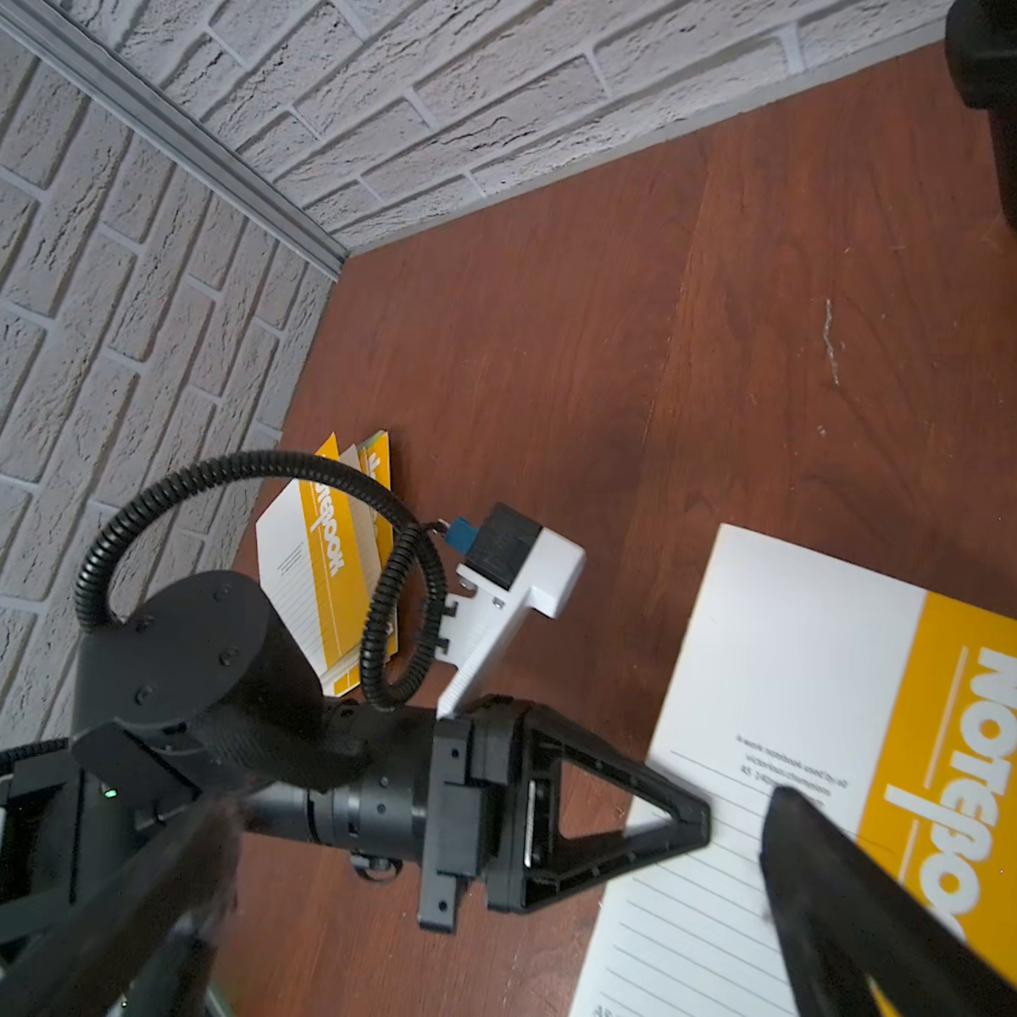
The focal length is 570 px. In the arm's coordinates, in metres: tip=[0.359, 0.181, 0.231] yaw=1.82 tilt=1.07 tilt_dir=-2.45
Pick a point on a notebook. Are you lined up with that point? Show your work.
Notebook: pixel (860, 690)
Spot straight below the gripper: (817, 814)
Offset right in the picture ~ 0.036 m
Offset up in the picture ~ 0.038 m
Picture right, in the arm's axes = (cos(yaw), sin(yaw)) = (cos(1.82), sin(1.82)) = (-0.247, 0.969)
Picture up, in the arm's axes = (-sin(yaw), cos(yaw)) = (-0.969, -0.247)
Move = offset right * picture right + offset up * picture up = 0.036 * (-0.247, 0.969) + 0.038 * (-0.969, -0.247) = (-0.046, 0.025) m
New position = tip + move = (0.359, 0.181) + (-0.046, 0.025) = (0.313, 0.206) m
Distance to move = sqrt((-0.046)**2 + 0.025**2) = 0.052 m
Lined up (within 0.02 m)? 0.052 >= 0.02, so no
